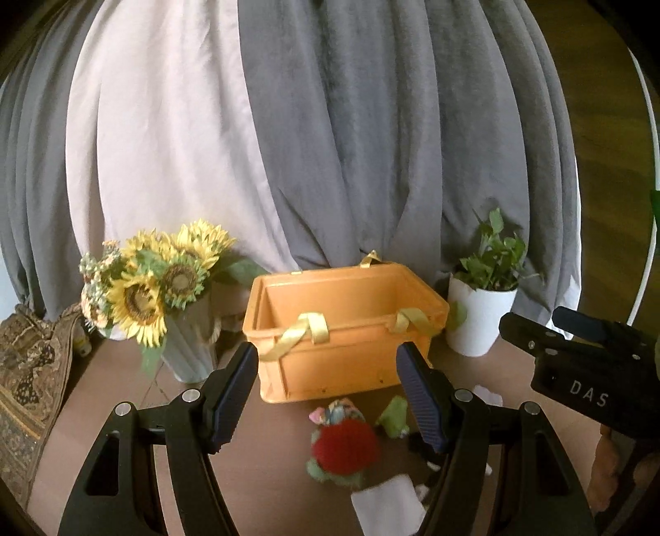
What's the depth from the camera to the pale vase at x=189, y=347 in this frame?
Roughly 35.1 cm.
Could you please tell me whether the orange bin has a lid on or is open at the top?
Open at the top
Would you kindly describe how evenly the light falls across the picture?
The middle of the scene is fairly well lit, while the corners of the picture are darker.
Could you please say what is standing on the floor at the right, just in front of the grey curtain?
A leafy green plant in a white pot
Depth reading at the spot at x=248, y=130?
Roughly 41.7 cm.
